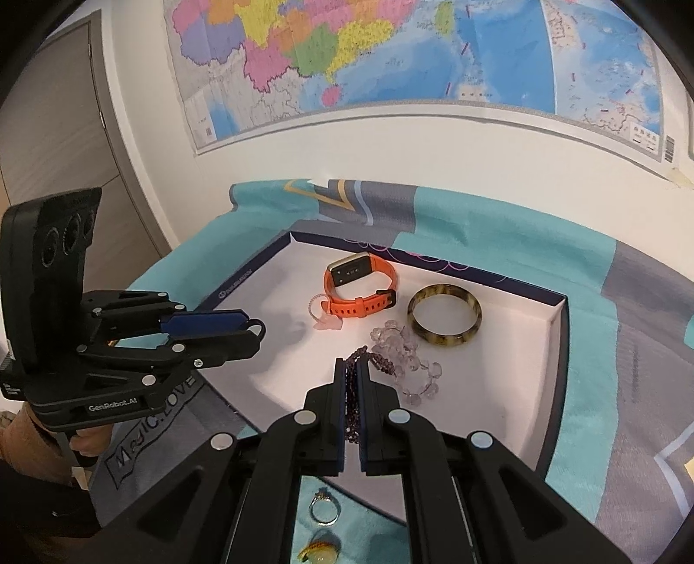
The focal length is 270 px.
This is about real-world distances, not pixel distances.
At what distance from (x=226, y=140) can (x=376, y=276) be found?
0.489m

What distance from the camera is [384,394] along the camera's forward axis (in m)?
0.094

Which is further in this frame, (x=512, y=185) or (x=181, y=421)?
(x=512, y=185)

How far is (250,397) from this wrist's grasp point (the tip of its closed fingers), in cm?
10.2

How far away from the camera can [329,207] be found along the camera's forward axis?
400mm

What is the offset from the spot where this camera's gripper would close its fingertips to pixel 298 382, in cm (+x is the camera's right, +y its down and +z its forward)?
(-3.8, 2.4, 6.0)

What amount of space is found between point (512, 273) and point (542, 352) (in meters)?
0.104

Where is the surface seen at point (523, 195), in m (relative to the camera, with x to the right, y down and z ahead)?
(0.193, -0.116, 0.231)

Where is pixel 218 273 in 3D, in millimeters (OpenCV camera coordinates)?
(-175, -36, 327)

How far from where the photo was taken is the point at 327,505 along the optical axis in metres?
0.122

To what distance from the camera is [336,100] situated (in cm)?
28.3

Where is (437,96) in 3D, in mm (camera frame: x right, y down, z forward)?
(97, -222, 215)

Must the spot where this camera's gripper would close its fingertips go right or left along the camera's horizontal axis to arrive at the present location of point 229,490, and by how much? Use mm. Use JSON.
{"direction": "left", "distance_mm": 33}

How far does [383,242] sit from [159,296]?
0.767 feet

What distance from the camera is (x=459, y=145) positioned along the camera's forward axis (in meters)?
0.242

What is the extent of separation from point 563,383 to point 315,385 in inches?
6.67

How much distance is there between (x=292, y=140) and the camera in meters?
0.374

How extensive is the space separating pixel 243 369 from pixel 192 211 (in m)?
0.871

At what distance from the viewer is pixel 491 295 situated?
20.0 centimetres

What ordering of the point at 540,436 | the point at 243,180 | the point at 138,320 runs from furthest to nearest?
the point at 243,180
the point at 138,320
the point at 540,436

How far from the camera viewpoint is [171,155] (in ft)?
2.160

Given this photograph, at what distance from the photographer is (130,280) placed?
3.394 ft

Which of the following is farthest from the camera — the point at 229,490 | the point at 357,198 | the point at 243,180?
the point at 243,180

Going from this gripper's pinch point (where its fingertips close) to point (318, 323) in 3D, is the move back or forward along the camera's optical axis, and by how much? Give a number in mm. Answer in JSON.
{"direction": "forward", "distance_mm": 91}

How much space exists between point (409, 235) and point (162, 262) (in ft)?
1.387

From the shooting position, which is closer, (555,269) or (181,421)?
(181,421)

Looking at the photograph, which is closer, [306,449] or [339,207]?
[306,449]
